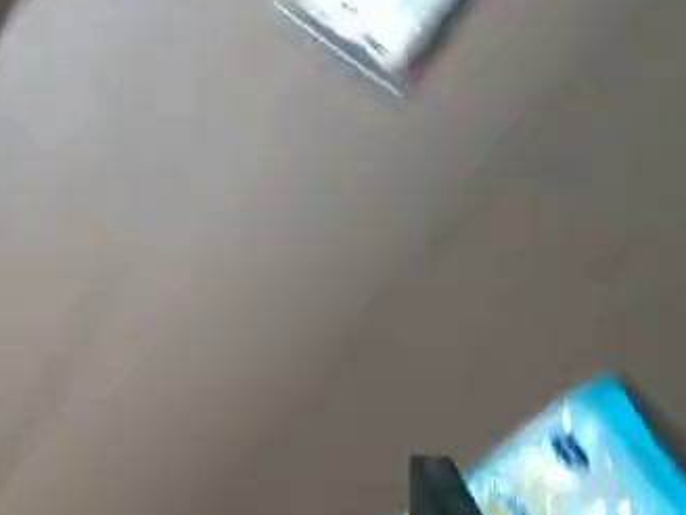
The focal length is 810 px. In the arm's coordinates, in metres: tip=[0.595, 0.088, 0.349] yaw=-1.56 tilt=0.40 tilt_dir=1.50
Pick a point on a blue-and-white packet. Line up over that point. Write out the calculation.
Blue-and-white packet: pixel (561, 490)
Going straight down, the gripper lands at: (446, 226)
Offset right in the image ≈ 0.066 m
Offset up in the image ≈ -0.147 m
Image right, in the arm's axes = (cos(yaw), sin(yaw)) = (cos(-1.56), sin(-1.56)) = (0.011, -1.000)
Image up, in the arm's axes = (-sin(yaw), cos(yaw)) = (1.000, 0.011)
Move = offset right × image right + offset up × image up = 0.066 × (0.011, -1.000) + (-0.147) × (1.000, 0.011) = (-0.146, -0.068) m
Target = tip + move = (0.595, 0.088) + (-0.146, -0.068) = (0.449, 0.020) m
Length of the move = √((-0.146)² + (-0.068)²) = 0.161 m
Lined up already (within 0.02 m)? 0.161 ≥ 0.02, so no
